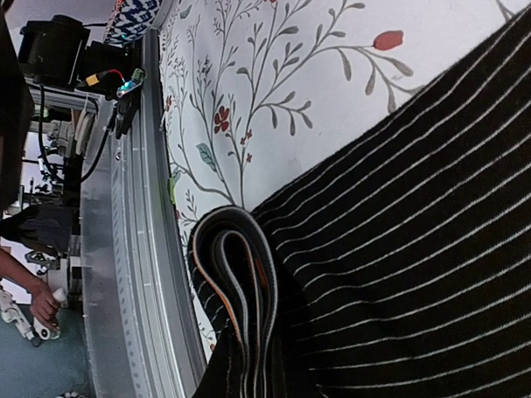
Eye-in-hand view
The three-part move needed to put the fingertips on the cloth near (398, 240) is 3.8 cm right, 4.3 cm up and 0.2 cm back.
